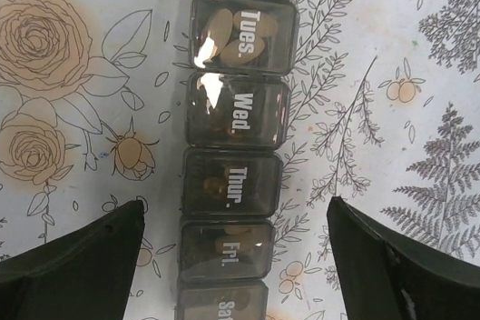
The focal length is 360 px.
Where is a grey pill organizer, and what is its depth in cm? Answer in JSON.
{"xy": [243, 15], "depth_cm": 12.5}
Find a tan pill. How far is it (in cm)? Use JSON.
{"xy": [231, 55], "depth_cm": 12.7}
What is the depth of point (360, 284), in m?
0.112
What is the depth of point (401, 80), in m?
0.172
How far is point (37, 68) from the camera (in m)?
0.134
